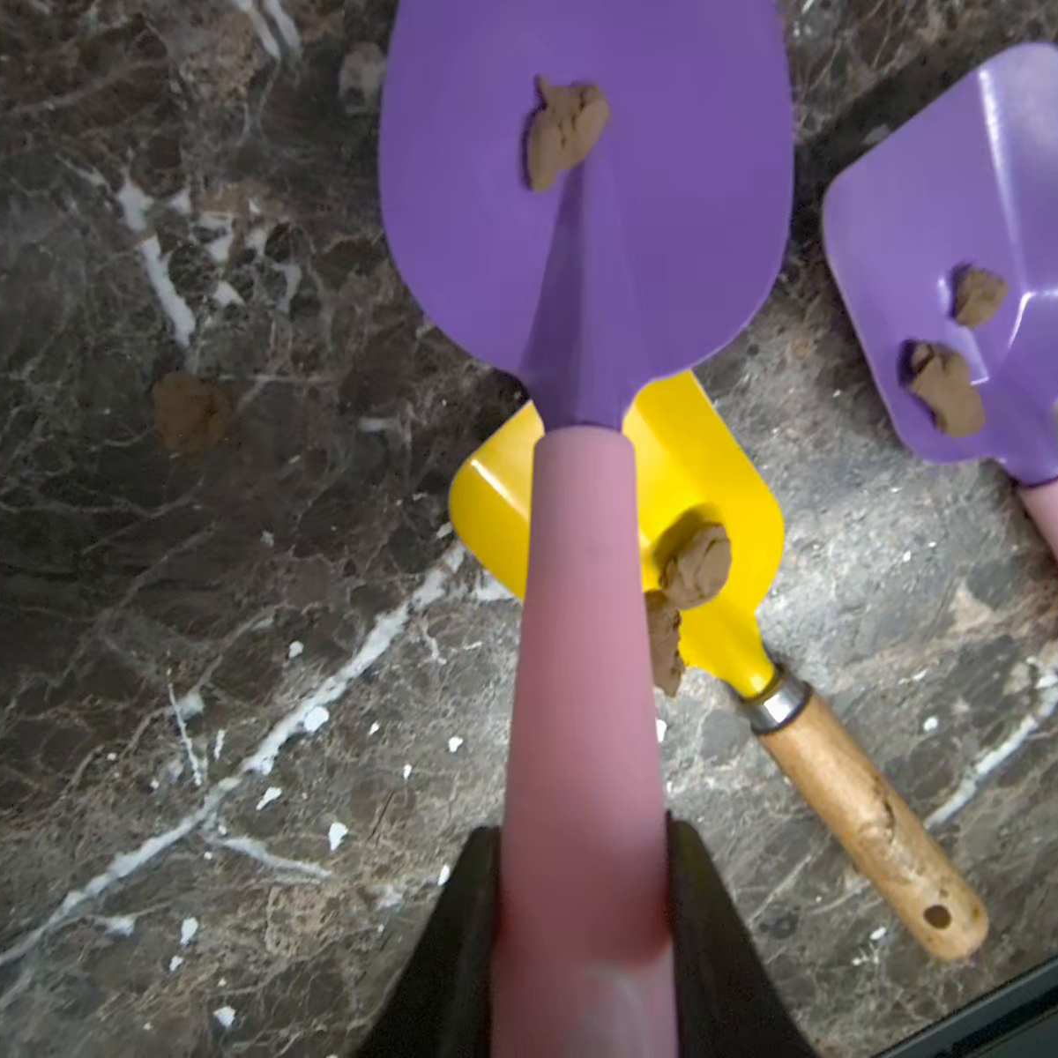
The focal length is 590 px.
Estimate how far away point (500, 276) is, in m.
0.11
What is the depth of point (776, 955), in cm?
19.9
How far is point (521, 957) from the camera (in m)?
0.07
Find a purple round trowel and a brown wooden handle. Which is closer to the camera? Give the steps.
Purple round trowel: at (585, 302), depth ≈ 10.5 cm
Brown wooden handle: at (871, 820), depth ≈ 16.3 cm
Compare the depths: 10.5 < 16.3
Closer to the camera: purple round trowel
